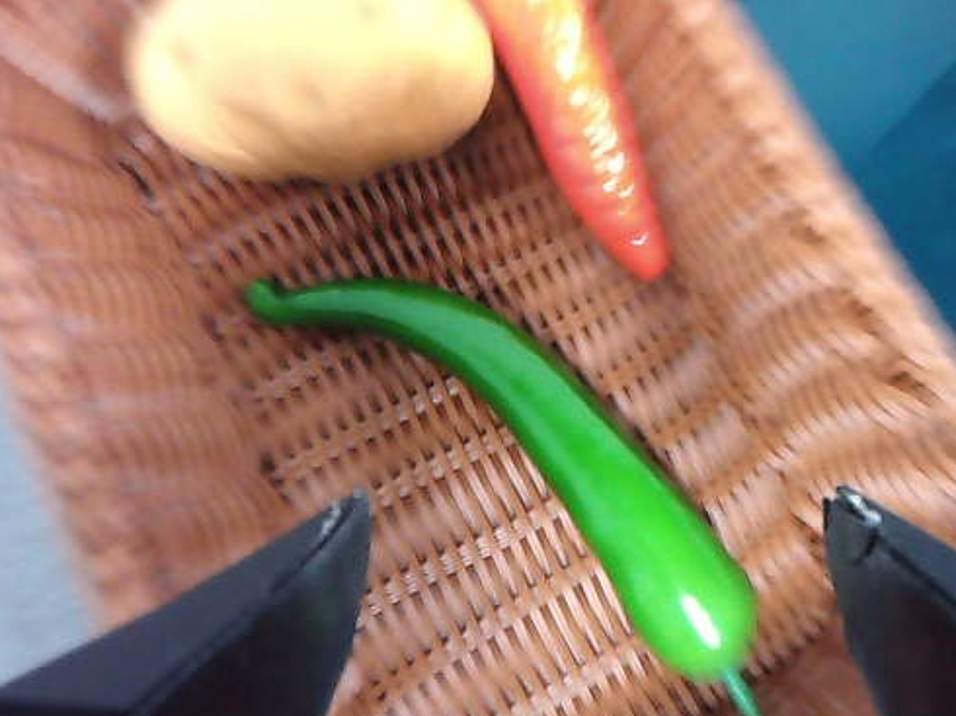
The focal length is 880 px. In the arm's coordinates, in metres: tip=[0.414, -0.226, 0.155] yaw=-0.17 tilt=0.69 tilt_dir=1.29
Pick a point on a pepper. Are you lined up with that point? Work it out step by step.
Pepper: at (551, 437)
Spot straight below the gripper: (565, 574)
Gap right in the image ≈ -0.005 m
Gap up in the image ≈ 0.034 m
Image right, in the arm's axes = (cos(yaw), sin(yaw)) = (cos(-0.17), sin(-0.17)) = (0.986, -0.169)
Image up, in the arm's axes = (-sin(yaw), cos(yaw)) = (0.169, 0.986)
Move = gap right × image right + gap up × image up = -0.005 × (0.986, -0.169) + 0.034 × (0.169, 0.986) = (0.001, 0.034) m
Target = tip + move = (0.414, -0.226) + (0.001, 0.034) = (0.415, -0.192) m
Distance to move = √(0.001² + 0.034²) = 0.034 m
Lined up (within 0.02 m)? 0.034 ≥ 0.02, so no
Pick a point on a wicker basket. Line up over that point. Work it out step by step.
Wicker basket: at (822, 379)
Spot straight below the gripper: (565, 574)
Gap right in the image ≈ 0.070 m
Gap up in the image ≈ 0.051 m
Image right, in the arm's axes = (cos(yaw), sin(yaw)) = (cos(-0.17), sin(-0.17)) = (0.986, -0.169)
Image up, in the arm's axes = (-sin(yaw), cos(yaw)) = (0.169, 0.986)
Move = gap right × image right + gap up × image up = 0.070 × (0.986, -0.169) + 0.051 × (0.169, 0.986) = (0.078, 0.038) m
Target = tip + move = (0.414, -0.226) + (0.078, 0.038) = (0.492, -0.188) m
Distance to move = √(0.078² + 0.038²) = 0.087 m
Lined up before the move (within 0.02 m)? 0.087 ≥ 0.02, so no
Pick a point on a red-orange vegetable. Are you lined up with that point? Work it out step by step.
Red-orange vegetable: at (551, 47)
Spot straight below the gripper: (565, 574)
Gap right in the image ≈ -0.006 m
Gap up in the image ≈ 0.142 m
Image right, in the arm's axes = (cos(yaw), sin(yaw)) = (cos(-0.17), sin(-0.17)) = (0.986, -0.169)
Image up, in the arm's axes = (-sin(yaw), cos(yaw)) = (0.169, 0.986)
Move = gap right × image right + gap up × image up = -0.006 × (0.986, -0.169) + 0.142 × (0.169, 0.986) = (0.018, 0.141) m
Target = tip + move = (0.414, -0.226) + (0.018, 0.141) = (0.432, -0.085) m
Distance to move = √(0.018² + 0.141²) = 0.142 m
Lined up (within 0.02 m)? 0.142 ≥ 0.02, so no
